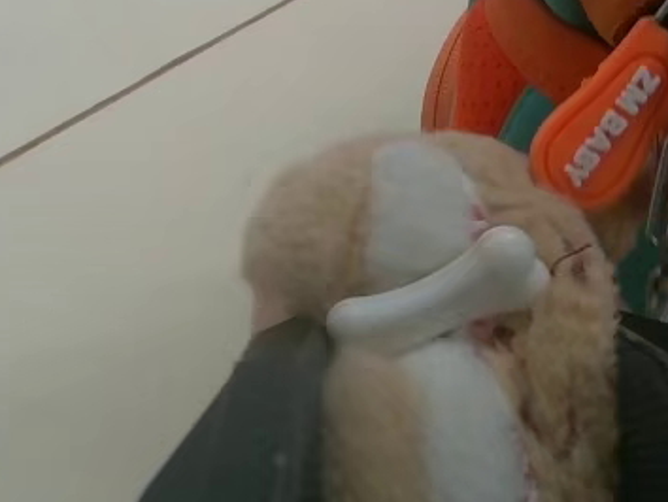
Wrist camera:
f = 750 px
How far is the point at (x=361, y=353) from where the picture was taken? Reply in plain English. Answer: It's roughly 0.082 metres from the lens.
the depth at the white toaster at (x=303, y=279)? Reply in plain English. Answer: I can't spot any white toaster.
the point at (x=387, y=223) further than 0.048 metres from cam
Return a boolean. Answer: True
